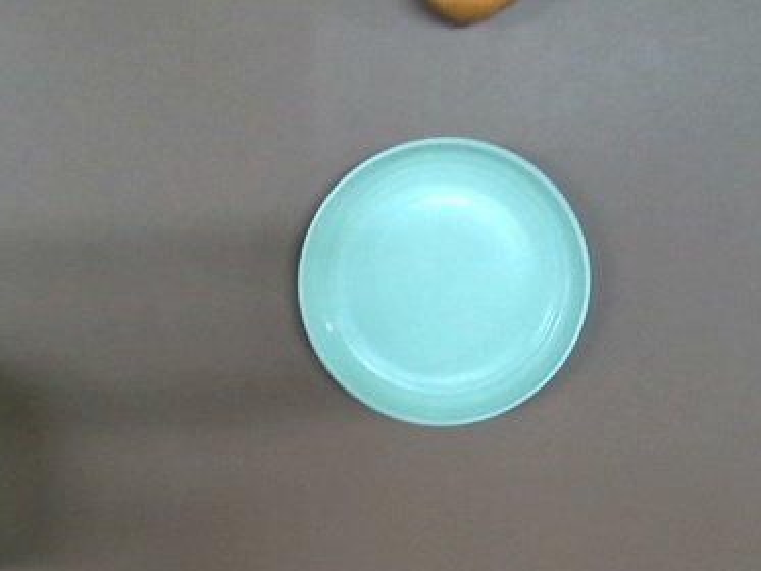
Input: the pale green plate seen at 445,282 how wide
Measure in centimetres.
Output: 20.2
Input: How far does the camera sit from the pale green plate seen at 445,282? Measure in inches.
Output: 21.7
